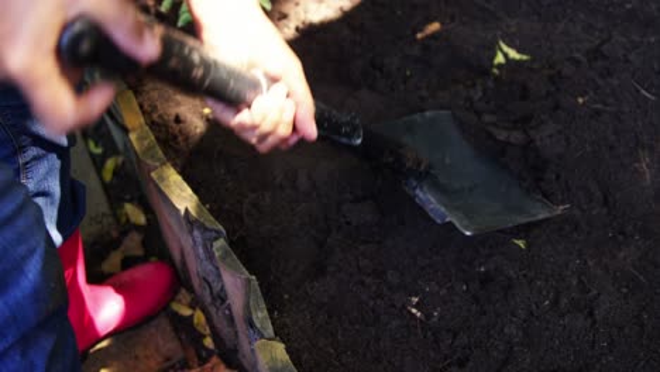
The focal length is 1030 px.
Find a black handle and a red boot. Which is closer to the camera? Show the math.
Black handle: pixel (188, 71), depth: about 98.2 cm
Red boot: pixel (112, 295), depth: about 145.4 cm
Depths: 98.2 < 145.4
Closer: black handle
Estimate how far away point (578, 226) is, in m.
1.395
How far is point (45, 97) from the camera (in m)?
0.912
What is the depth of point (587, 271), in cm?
135.9
